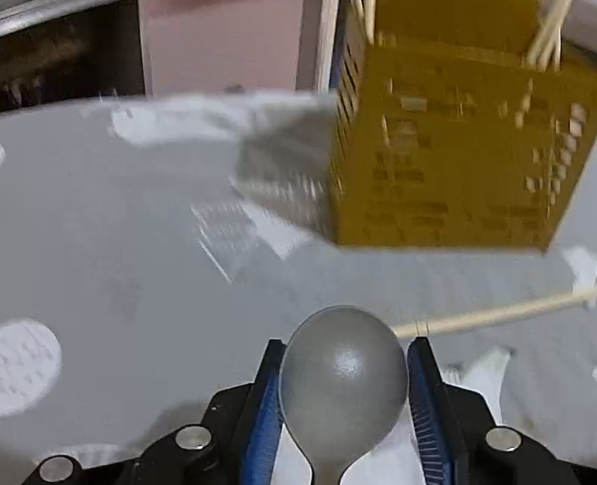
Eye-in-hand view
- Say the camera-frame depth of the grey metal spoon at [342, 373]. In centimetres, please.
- It's roughly 11cm from the lens.
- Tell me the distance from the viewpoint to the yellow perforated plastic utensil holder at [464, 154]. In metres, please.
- About 0.24m.
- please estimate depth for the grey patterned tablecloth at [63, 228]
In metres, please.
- I'd say 0.28m.
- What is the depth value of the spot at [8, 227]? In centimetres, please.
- Approximately 27cm.
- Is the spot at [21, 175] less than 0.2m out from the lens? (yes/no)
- No
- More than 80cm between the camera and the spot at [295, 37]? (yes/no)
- Yes
